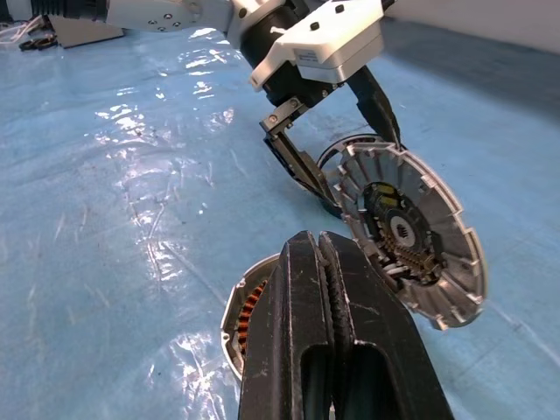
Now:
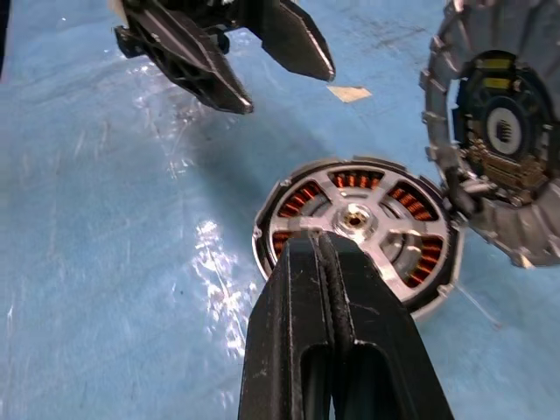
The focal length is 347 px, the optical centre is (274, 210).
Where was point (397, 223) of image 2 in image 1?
hidden
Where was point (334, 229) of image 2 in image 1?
hidden
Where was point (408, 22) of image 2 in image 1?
[355, 118]
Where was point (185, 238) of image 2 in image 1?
[162, 320]
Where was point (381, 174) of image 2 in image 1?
hidden
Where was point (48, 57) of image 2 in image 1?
[30, 139]
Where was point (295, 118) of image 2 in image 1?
[261, 204]
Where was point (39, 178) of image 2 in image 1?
[19, 261]
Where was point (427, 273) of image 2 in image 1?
hidden
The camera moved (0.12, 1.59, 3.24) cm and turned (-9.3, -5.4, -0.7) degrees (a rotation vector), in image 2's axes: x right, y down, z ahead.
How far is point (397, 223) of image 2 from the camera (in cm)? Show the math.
In image 1: hidden, so can't triangulate
Estimated depth ≈ 15.7 cm
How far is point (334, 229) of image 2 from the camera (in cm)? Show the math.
In image 1: hidden, so can't triangulate
Estimated depth ≈ 16.1 cm
